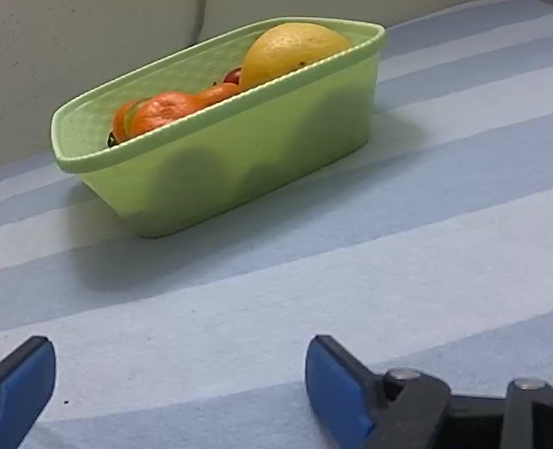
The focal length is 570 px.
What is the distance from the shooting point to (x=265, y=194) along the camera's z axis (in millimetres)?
272

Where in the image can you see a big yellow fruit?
(291,49)

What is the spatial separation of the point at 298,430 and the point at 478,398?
0.217 feet

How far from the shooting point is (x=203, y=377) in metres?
0.176

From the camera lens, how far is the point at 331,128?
267 millimetres

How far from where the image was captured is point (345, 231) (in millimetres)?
223

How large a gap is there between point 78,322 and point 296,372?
10.3 cm

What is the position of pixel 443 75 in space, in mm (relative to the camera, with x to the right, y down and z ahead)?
(107, -91, 339)

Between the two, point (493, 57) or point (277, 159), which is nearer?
point (277, 159)

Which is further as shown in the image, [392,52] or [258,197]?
[392,52]

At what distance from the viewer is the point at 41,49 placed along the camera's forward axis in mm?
478

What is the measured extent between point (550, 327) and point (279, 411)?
8.2 cm

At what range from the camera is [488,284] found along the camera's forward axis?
0.173 meters

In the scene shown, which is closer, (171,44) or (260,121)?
(260,121)

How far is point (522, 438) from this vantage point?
74mm

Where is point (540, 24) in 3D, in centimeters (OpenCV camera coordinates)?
(20.4, -14.5, 37.8)

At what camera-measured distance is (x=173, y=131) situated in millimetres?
228

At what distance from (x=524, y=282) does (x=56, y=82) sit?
0.459m
